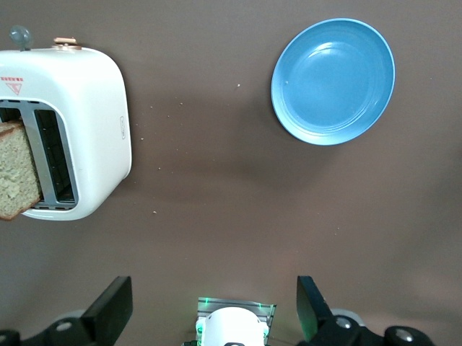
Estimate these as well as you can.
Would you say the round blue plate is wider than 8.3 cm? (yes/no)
Yes
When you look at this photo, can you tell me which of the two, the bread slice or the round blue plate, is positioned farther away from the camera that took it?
The round blue plate
